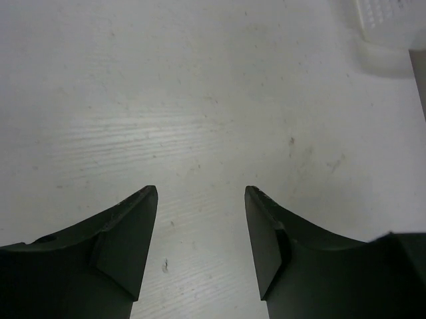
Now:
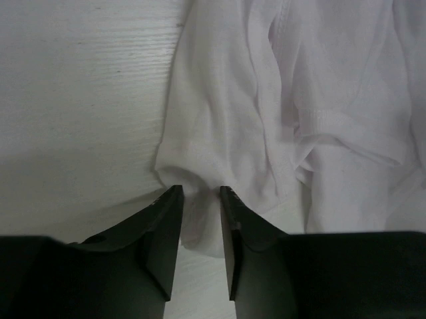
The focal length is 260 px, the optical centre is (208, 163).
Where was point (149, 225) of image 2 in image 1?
on the gripper
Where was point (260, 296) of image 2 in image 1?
on the gripper
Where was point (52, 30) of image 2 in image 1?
out of view
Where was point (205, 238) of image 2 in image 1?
out of view
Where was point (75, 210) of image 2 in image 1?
out of view
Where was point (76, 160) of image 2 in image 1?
out of view
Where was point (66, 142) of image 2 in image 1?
out of view
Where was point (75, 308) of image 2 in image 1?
on the gripper
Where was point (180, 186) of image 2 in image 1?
on the gripper
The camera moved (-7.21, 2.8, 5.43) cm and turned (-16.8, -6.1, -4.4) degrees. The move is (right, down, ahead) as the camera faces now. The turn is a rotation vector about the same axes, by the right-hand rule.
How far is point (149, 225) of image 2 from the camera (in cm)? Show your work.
Same point in image 1: it moves with the camera, so can't triangulate
Estimated depth ≈ 8.8 cm
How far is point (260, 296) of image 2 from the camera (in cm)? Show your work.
Same point in image 1: it moves with the camera, so can't triangulate
Estimated depth ≈ 5.0 cm
